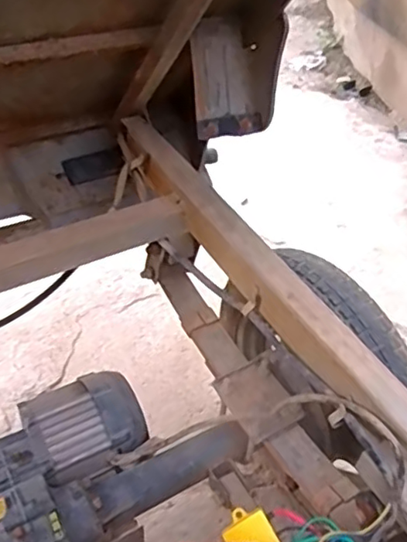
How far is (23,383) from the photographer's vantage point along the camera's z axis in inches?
46.25

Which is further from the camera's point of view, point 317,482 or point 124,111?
point 124,111

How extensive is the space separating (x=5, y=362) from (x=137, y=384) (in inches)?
10.63

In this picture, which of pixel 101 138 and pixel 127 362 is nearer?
pixel 101 138

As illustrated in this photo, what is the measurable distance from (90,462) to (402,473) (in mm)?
405

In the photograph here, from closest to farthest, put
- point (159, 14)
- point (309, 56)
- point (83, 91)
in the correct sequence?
point (159, 14) → point (83, 91) → point (309, 56)

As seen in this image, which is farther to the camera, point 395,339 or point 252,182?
point 252,182

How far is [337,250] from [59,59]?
865 millimetres

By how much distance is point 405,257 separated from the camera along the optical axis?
4.483 ft

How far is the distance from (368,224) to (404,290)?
232 millimetres

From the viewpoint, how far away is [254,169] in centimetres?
159.9

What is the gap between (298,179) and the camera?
1.569 m

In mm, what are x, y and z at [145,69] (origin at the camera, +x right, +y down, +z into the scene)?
(-77, -275, 812)

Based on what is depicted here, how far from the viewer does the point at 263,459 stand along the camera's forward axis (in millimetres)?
1015

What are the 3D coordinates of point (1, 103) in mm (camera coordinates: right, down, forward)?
(-278, -233, 844)

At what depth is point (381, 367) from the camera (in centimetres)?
57.9

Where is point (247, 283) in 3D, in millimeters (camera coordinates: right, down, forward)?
(53, 15, 698)

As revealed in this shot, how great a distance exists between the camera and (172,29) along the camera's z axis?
2.290ft

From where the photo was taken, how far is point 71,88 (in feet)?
2.893

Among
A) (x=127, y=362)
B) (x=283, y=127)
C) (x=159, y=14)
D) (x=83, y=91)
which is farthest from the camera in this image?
(x=283, y=127)

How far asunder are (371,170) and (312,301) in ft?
3.637

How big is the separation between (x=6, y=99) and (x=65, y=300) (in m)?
0.558

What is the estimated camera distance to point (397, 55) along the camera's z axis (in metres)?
1.694
